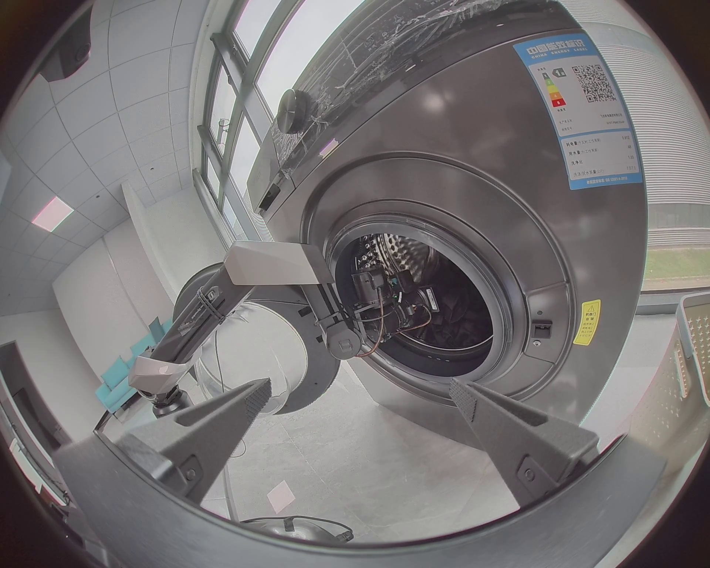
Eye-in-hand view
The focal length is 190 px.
Report the depth value at the point at x=503, y=295. Use cm. -> Around 16.5 cm
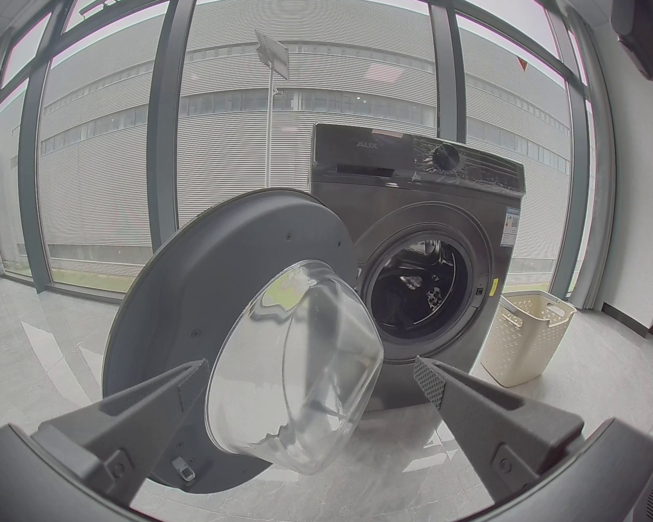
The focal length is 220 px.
Report the depth value at the point at x=260, y=142. Use cm. -> Around 95.3 cm
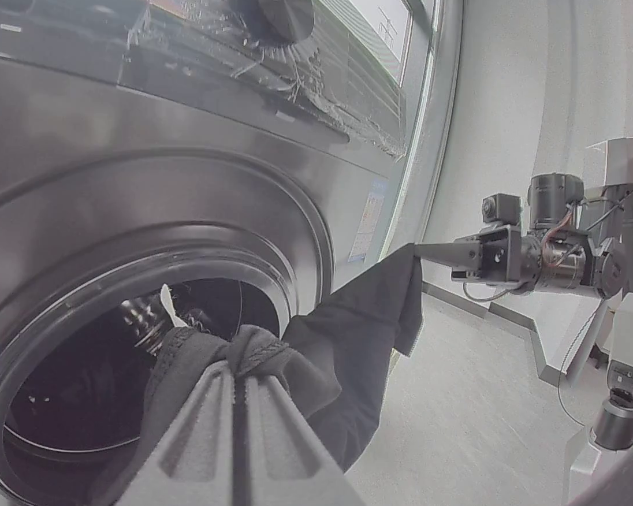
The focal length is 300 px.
Report the depth value at the point at x=269, y=6. Use cm. -> Around 13.6 cm
